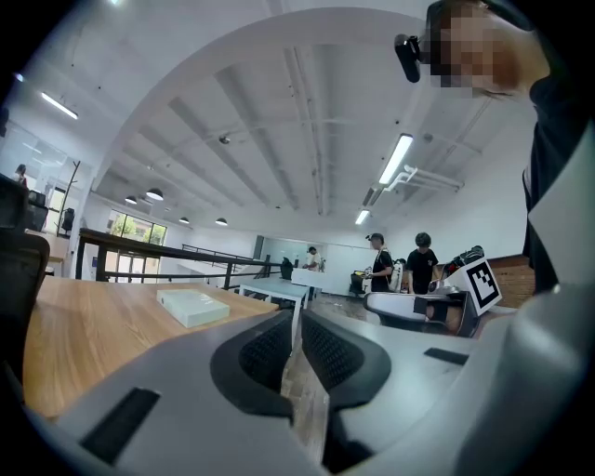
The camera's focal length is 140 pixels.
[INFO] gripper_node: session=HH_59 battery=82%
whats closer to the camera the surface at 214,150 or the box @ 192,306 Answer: box @ 192,306
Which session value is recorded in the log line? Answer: The recorded session value is HH_59.
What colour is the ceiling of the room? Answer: The ceiling is white.
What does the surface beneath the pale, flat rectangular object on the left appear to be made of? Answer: The surface appears to be made of wood.
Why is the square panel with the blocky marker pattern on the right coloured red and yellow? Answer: It is black and white.
